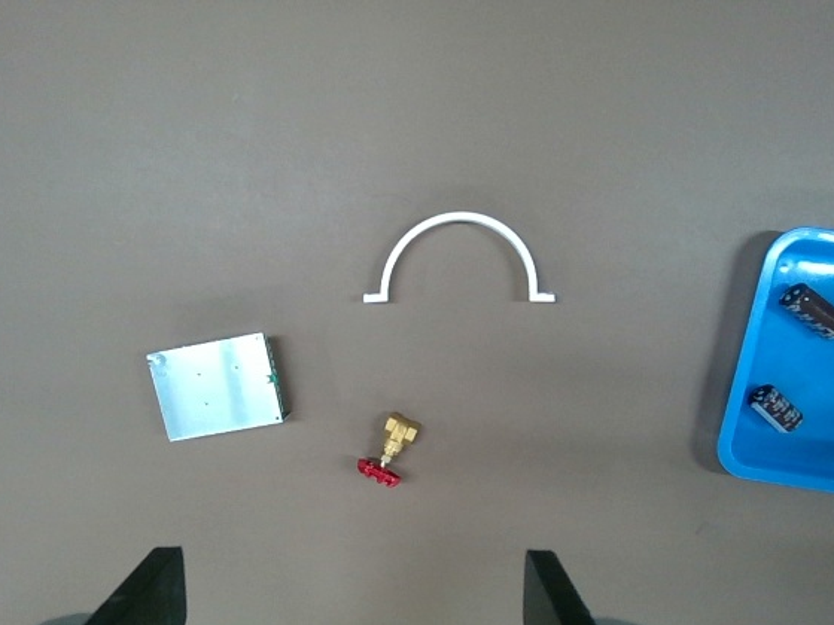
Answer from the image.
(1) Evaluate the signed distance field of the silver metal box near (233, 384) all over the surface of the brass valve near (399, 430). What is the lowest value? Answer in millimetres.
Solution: 106
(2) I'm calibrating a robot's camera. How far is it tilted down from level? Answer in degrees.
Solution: 85
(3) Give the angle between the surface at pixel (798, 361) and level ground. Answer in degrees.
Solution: 0
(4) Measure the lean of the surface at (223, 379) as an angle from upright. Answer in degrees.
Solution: 89
